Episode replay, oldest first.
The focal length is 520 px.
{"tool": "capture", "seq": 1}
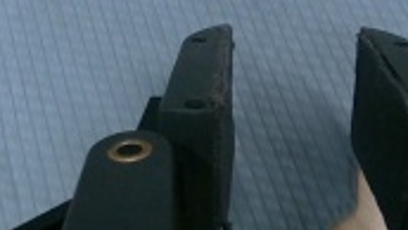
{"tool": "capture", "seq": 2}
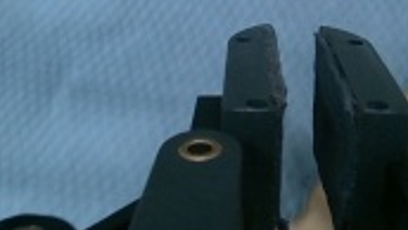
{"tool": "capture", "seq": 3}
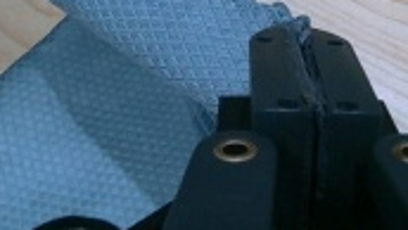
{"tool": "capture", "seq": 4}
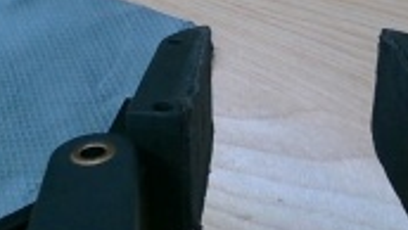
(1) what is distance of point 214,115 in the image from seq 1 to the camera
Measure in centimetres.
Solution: 7.3 centimetres
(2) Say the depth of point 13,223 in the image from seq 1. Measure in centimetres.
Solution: 11.2 centimetres
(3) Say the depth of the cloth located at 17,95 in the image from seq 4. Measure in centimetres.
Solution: 24.9 centimetres
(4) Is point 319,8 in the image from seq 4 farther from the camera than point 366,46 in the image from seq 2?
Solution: yes
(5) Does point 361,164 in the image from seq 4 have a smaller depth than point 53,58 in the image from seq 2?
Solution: no
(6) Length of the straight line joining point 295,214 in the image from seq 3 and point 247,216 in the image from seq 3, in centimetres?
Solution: 2.3 centimetres
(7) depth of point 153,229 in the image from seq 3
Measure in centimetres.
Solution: 6.8 centimetres
